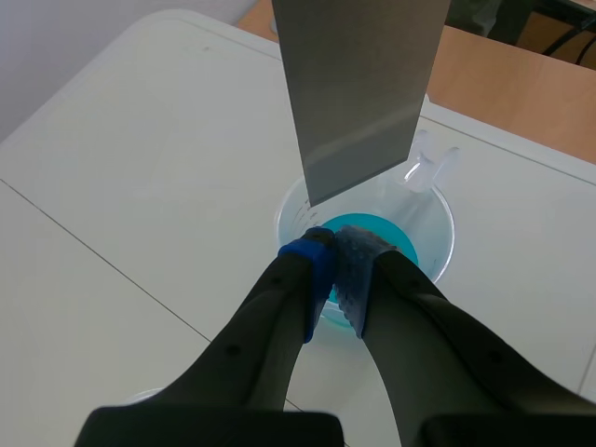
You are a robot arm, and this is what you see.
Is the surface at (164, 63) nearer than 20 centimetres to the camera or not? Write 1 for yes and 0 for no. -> 0
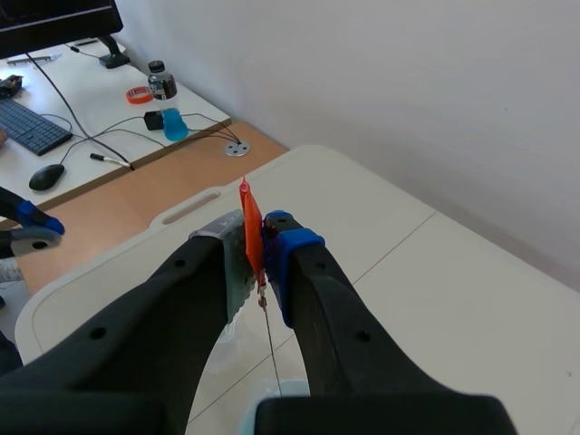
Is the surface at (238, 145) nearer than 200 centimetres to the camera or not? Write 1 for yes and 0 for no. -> 1
